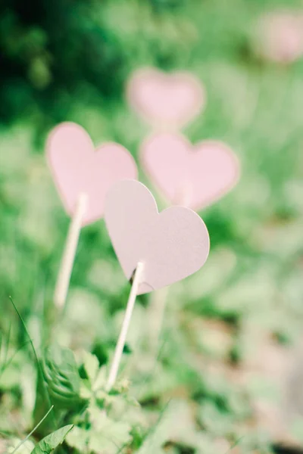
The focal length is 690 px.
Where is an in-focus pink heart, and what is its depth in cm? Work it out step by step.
Location: (154, 236)
Endpoints: (107, 194), (195, 271)
Size in pixels = sqrt((195 - 107)^2 + (271 - 194)^2) = 117 px
Real size ≈ 7.7 cm
Distance from the camera = focal length * real size / size in pixels = 690 * 7.7 / 117 = 45.4 cm
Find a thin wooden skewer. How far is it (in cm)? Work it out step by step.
Location: (125, 327)
Endpoints: (108, 390), (140, 262)
Size in pixels = sqrt((140 - 108)^2 + (390 - 262)^2) = 132 px
Real size ≈ 8.7 cm
Distance from the camera = focal length * real size / size in pixels = 690 * 8.7 / 132 = 45.5 cm
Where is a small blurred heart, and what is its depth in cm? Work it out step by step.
Location: (85, 168)
Endpoints: (54, 128), (103, 213)
Size in pixels = sqrt((103 - 54)^2 + (213 - 128)^2) = 98 px
Real size ≈ 7.5 cm
Distance from the camera = focal length * real size / size in pixels = 690 * 7.5 / 98 = 52.8 cm
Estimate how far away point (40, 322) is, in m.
0.573
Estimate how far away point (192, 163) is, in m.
0.598
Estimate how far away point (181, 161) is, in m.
0.598
